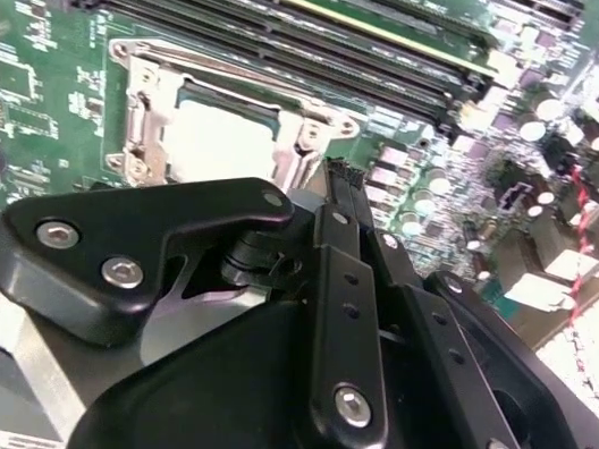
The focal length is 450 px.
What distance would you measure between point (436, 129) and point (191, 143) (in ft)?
0.326

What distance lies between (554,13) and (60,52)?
0.590ft

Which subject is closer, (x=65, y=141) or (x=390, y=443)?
(x=390, y=443)

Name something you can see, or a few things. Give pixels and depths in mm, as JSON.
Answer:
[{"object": "cpu cover", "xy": [148, 102], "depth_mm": 183}]

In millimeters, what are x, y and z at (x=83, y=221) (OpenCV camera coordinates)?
(-38, -1, 79)

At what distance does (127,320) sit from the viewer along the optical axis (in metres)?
0.071

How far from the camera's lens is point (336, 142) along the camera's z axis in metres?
0.188

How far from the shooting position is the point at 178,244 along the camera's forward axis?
91 mm

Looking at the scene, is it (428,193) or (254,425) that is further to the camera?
(428,193)

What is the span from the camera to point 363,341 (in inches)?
3.08

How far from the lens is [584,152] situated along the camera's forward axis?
0.176m

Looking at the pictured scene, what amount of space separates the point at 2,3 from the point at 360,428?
19.5 cm

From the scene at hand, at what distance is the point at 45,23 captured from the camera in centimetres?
17.0

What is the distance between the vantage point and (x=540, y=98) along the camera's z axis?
162 millimetres

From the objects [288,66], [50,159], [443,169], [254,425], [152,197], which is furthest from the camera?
[50,159]

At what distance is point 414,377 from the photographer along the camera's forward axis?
0.276 ft

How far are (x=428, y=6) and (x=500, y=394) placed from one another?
0.122m

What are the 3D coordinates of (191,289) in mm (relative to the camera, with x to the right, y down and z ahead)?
(-25, 15, 104)
